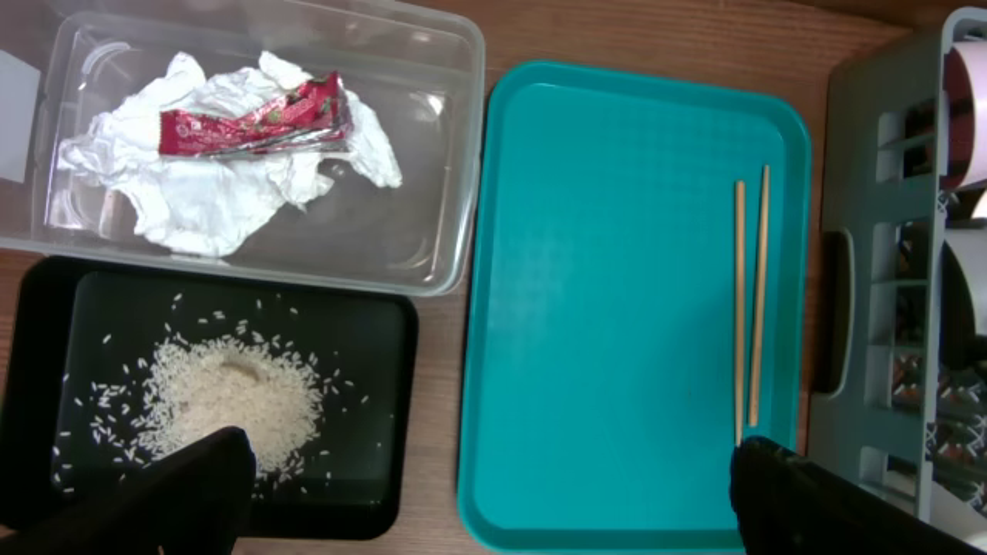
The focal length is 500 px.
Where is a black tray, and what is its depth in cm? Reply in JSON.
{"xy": [386, 461], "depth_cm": 40.8}
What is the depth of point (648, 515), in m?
0.44
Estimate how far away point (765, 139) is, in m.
0.47
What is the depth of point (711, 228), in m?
0.46
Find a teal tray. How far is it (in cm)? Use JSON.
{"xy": [619, 309], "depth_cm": 44.4}
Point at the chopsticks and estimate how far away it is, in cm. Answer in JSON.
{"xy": [759, 293], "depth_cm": 46.2}
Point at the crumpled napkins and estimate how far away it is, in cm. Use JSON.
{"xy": [201, 201], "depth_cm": 37.4}
